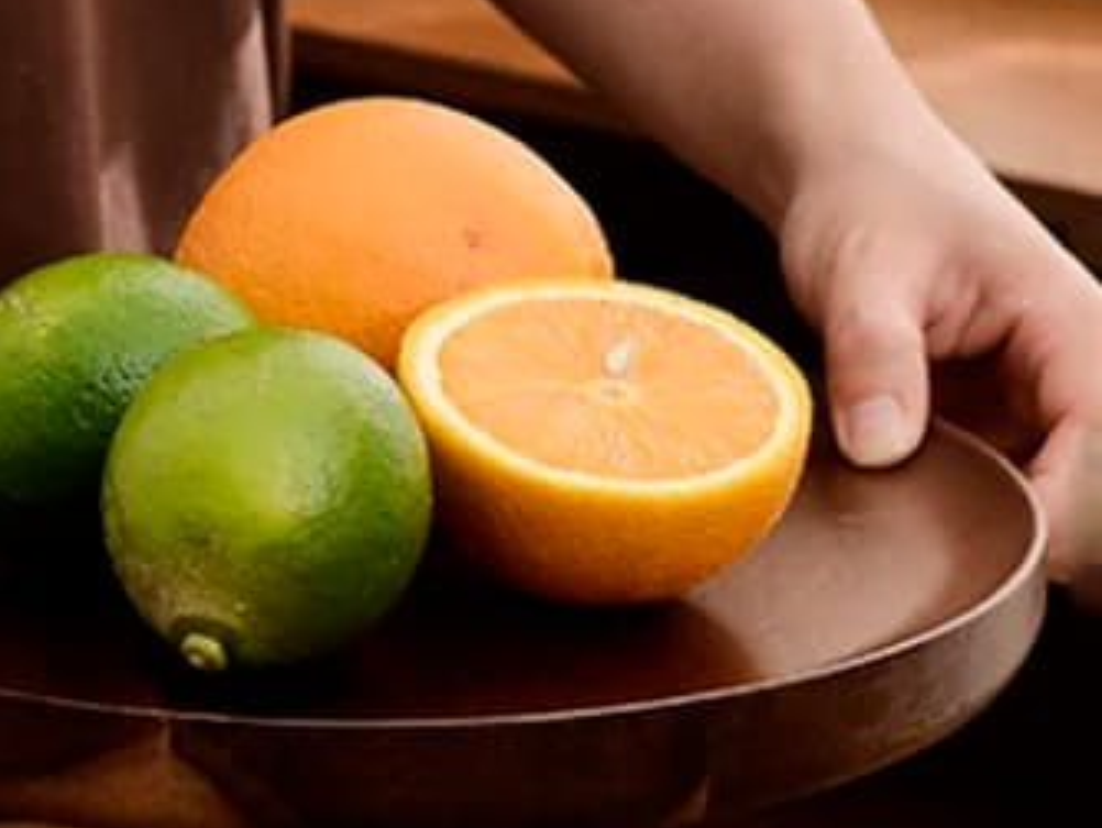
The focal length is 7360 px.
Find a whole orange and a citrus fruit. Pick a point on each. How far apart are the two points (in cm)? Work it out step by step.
Whole orange: pixel (384, 219), depth: about 132.6 cm
Citrus fruit: pixel (605, 433), depth: about 126.4 cm
Offset across the image: about 5.5 cm
Depth offset = 132.6 - 126.4 = 6.2 cm
Total distance = sqrt(offset across the image^2 + depth offset^2) = sqrt(5.5^2 + 6.2^2) = 8.3 cm
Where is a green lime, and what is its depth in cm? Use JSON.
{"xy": [265, 499], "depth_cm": 120.8}
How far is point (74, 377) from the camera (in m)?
1.270
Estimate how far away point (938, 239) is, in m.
1.427
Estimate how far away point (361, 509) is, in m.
1.220
